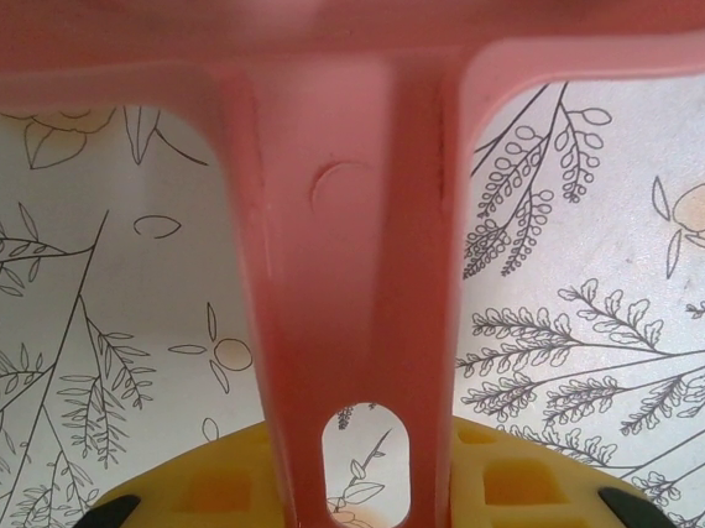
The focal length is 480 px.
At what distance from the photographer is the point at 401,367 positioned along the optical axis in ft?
0.205

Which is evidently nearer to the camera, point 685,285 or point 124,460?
point 685,285

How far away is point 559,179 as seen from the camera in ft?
0.280

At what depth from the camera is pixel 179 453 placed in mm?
129

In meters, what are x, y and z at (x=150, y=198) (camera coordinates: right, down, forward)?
(-0.042, -0.014, 0.100)

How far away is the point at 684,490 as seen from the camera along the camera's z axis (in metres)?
0.107

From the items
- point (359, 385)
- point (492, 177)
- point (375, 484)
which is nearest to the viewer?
point (359, 385)

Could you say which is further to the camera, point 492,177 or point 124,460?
point 124,460

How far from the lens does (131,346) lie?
0.117 meters

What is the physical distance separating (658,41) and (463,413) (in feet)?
0.262

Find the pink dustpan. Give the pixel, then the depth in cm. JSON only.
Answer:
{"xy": [353, 250], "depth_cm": 5.7}

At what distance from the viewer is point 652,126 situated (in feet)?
0.260

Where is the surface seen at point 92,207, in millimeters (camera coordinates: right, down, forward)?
(-56, -12, 103)

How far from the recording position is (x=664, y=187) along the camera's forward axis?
0.083 m

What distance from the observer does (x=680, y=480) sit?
0.349 feet

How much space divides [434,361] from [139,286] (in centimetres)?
7.6

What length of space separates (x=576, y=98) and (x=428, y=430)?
59 mm

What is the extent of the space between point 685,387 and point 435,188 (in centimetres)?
8.1
